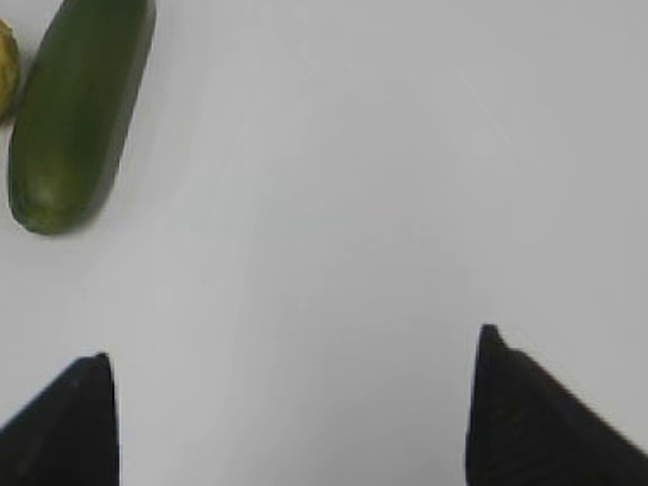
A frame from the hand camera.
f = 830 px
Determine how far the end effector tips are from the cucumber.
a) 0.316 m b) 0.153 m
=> a
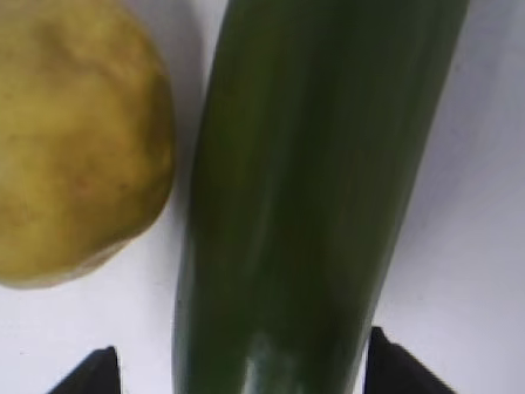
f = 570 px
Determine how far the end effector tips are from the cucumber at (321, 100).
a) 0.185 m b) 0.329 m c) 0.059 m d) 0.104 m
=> c
